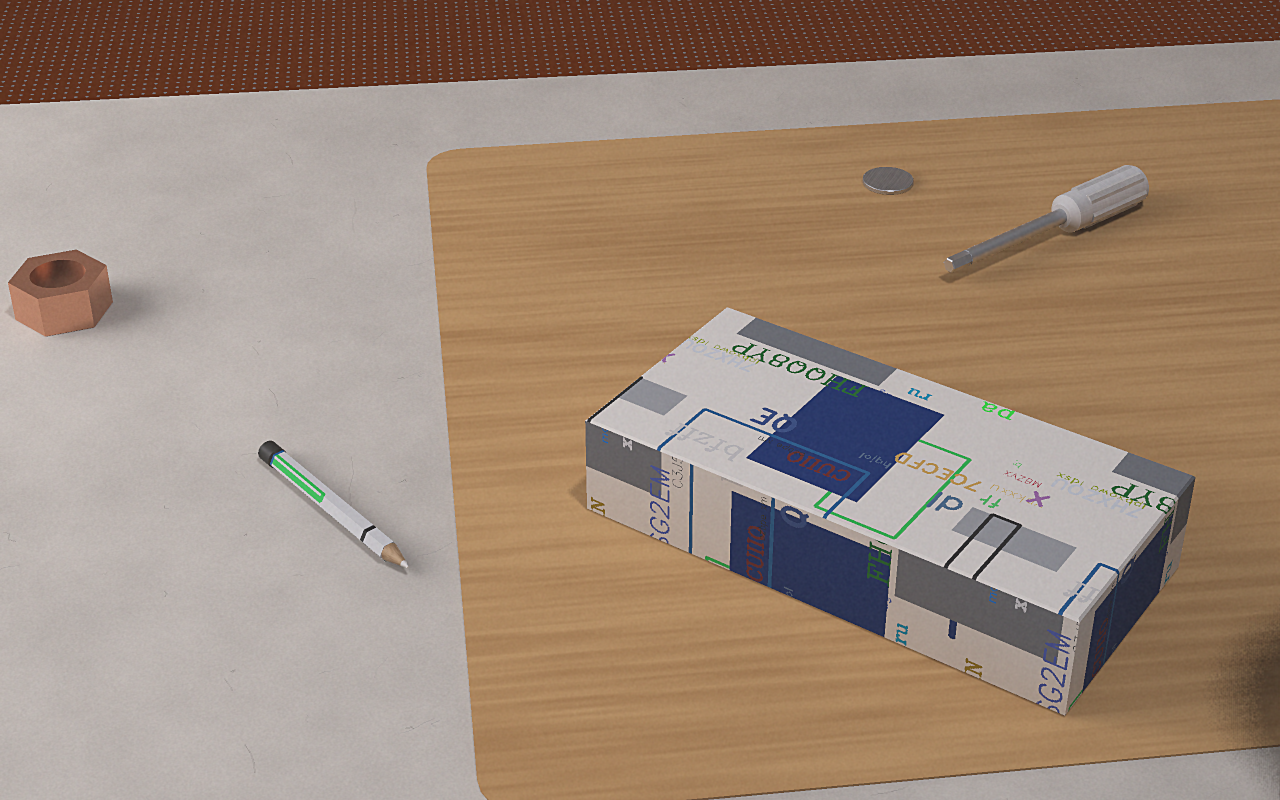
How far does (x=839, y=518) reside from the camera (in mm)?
624

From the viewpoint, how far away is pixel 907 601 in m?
0.622

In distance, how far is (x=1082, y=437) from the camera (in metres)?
0.658

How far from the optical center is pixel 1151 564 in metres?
0.632

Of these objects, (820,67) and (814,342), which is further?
(820,67)

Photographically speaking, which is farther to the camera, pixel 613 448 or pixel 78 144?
pixel 78 144

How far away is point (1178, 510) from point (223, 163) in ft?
1.485

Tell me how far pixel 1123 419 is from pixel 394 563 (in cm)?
26.4

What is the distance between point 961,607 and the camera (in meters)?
0.610

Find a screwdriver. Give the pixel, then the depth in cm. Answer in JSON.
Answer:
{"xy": [1067, 213], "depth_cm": 83.1}

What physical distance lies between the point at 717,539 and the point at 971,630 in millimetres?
90

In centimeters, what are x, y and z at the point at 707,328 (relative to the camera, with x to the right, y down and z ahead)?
(2.3, -2.5, 71.2)

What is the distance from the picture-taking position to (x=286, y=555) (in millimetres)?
671

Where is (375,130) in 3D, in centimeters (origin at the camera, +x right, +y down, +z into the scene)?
(-11.8, -12.0, 91.9)

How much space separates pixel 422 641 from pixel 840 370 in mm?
168

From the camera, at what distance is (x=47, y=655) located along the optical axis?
2.071 feet

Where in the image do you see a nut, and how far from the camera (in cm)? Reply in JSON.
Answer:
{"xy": [60, 292], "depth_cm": 77.3}

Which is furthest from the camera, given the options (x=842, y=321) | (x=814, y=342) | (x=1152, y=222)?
(x=1152, y=222)

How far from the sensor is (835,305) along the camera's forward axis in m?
0.795
